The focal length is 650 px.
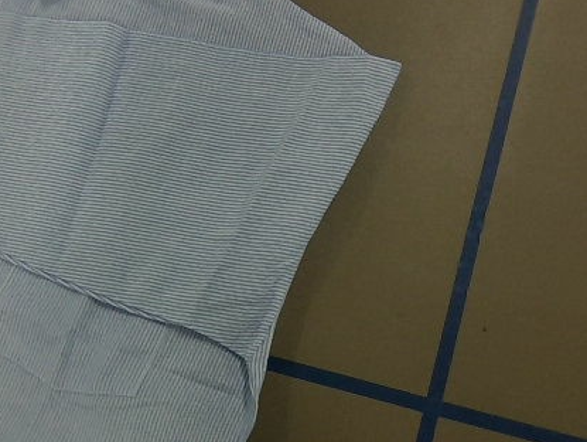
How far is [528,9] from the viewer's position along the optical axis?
47.4 cm

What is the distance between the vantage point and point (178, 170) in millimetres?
448

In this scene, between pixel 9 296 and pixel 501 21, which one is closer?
pixel 9 296

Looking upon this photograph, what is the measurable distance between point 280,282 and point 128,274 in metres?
0.102

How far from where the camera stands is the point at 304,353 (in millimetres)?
425

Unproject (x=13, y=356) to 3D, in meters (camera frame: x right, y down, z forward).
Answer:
(-0.184, 0.089, 0.419)

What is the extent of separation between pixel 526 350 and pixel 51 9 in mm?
402

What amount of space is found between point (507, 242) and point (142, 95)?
10.53 inches

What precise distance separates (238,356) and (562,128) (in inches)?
10.52

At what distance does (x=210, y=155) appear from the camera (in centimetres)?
45.1

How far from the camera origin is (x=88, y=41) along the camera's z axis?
46.2 centimetres

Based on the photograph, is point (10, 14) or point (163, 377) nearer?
point (163, 377)

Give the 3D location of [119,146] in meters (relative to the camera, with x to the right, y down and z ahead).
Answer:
(-0.119, -0.051, 0.448)

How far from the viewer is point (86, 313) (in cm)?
42.4

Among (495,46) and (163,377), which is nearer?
(163,377)

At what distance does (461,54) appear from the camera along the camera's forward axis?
0.467m

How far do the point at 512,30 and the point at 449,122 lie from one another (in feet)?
0.265

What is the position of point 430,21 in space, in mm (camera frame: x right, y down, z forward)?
(96, -139, 472)

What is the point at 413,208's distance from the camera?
0.445 meters

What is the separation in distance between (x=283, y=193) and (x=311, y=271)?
0.181 ft

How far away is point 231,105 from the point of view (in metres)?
0.457
